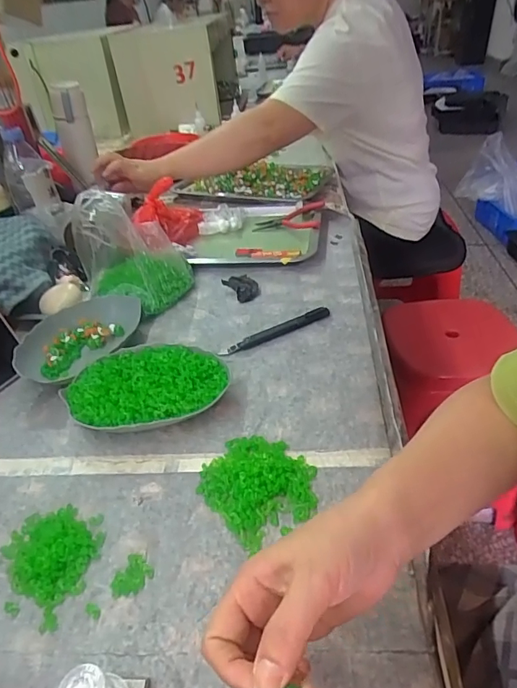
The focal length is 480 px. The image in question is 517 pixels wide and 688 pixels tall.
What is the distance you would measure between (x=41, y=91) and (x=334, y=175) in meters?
0.954

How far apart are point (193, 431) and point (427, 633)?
0.258 m

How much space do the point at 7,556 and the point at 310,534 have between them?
27.0cm

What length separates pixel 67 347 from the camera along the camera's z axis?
582mm

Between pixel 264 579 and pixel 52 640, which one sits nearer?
pixel 264 579

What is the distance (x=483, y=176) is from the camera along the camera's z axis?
2.066 meters

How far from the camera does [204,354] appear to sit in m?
0.516

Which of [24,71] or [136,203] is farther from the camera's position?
[24,71]

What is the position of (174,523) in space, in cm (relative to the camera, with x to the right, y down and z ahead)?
(-7.0, 14.8, 39.3)

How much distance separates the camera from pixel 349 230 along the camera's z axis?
783 millimetres

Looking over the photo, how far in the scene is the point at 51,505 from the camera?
416 mm

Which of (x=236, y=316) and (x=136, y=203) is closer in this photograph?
(x=236, y=316)

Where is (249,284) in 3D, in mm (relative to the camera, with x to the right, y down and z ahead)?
(-12, -82, 655)

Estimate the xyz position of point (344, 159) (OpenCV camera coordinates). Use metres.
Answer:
(0.195, -0.417, 1.075)

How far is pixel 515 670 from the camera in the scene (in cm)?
34.9

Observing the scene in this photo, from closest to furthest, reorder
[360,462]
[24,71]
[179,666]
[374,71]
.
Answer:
[179,666] < [360,462] < [374,71] < [24,71]

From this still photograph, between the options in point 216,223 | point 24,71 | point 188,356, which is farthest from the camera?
point 24,71

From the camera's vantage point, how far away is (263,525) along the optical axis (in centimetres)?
38.1

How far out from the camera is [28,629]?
33.6 centimetres

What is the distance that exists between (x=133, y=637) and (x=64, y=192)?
84.0 centimetres

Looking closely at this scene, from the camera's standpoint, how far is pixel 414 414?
909mm

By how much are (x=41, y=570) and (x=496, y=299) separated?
1.803 m

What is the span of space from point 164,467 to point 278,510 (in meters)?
0.116
